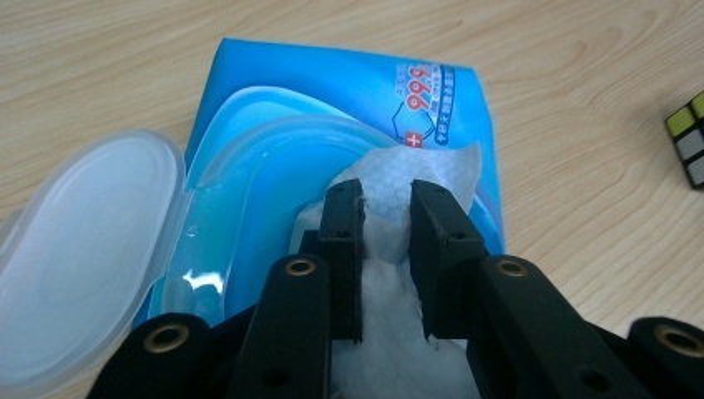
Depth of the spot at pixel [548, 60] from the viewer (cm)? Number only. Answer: 26.0
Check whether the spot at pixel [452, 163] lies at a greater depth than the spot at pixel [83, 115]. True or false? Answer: false
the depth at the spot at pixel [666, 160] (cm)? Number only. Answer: 22.7
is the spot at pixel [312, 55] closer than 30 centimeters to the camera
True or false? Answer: true
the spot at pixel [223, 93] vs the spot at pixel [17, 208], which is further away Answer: spot at pixel [17, 208]
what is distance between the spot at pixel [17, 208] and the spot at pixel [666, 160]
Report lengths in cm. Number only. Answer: 36.8
